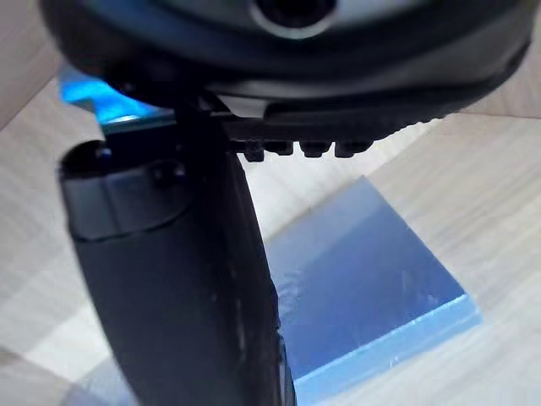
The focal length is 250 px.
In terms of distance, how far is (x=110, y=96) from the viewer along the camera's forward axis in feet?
0.16

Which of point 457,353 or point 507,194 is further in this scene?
point 507,194

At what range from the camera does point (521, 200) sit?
0.683 feet

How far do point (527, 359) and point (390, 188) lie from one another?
0.698 ft

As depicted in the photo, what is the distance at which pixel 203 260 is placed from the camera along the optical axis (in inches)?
1.96

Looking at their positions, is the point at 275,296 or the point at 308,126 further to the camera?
the point at 275,296

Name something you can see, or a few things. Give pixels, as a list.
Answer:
- blue folder (363, 288)

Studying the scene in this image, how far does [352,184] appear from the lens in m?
0.36

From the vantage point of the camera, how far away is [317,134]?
0.07 meters

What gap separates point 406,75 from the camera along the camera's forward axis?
0.05m

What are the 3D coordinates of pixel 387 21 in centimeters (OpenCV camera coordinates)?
(1.7, -2.9, 3.9)

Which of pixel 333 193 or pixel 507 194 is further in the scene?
pixel 333 193

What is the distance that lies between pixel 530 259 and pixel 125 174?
246 millimetres

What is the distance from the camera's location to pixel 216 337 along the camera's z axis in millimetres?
52

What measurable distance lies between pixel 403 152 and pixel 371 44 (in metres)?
0.35

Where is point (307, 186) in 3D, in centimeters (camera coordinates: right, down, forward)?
(4.3, -2.9, 35.2)

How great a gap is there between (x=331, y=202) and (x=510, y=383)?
0.25 meters

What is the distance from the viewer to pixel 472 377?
0.499ft
